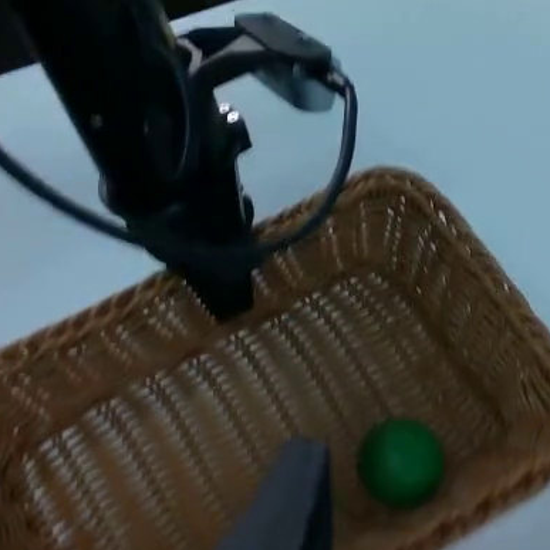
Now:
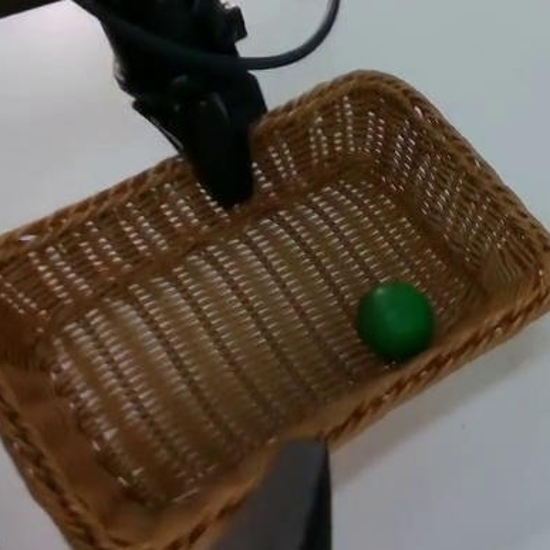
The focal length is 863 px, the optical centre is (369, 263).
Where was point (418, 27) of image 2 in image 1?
[459, 77]
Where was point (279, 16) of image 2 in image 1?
hidden
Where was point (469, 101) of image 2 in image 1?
[514, 164]
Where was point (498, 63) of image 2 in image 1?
[545, 119]
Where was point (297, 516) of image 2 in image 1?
on the gripper
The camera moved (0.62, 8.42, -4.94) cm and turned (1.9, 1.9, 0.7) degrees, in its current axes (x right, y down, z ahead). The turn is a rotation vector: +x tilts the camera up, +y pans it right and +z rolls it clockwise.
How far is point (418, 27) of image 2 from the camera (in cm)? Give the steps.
Same point in image 1: (459, 77)
Lens distortion: small
Without the rotation = (459, 77) rotated by (-1.9, -1.9, -0.7) degrees = (428, 106)
Parallax in y = 106 - 27 = 79 px
Pixels from centre = 106 - 263 = -157 px
Depth = (focal length * move down - pixels from centre * move ahead) / parallax = (863 * 8.42 - (-157) * (-4.94)) / 79 = (7266.46 - 775.58) / 79 = 6490.88 / 79 = 82.2 cm
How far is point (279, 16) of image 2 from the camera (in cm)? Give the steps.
Same point in image 1: hidden, so can't triangulate
Depth: about 83.5 cm
